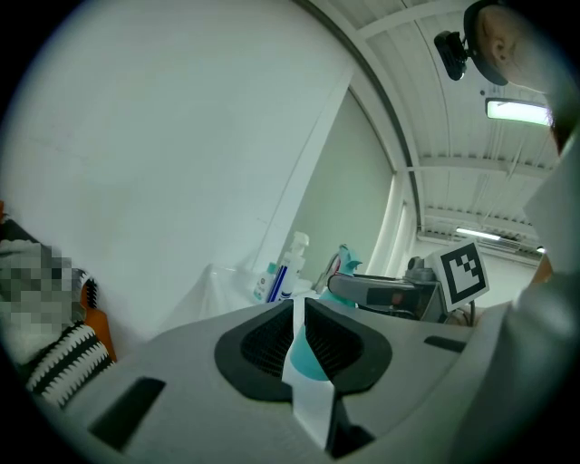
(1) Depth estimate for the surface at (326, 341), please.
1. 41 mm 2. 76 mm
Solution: 2
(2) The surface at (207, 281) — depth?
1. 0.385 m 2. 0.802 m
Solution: 1
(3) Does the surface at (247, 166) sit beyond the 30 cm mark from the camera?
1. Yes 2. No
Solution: 1
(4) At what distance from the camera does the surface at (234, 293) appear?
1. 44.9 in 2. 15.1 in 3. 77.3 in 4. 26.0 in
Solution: 2
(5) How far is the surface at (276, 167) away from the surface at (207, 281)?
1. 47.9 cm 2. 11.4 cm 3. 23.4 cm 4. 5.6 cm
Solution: 1
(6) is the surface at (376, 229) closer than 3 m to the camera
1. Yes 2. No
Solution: 1
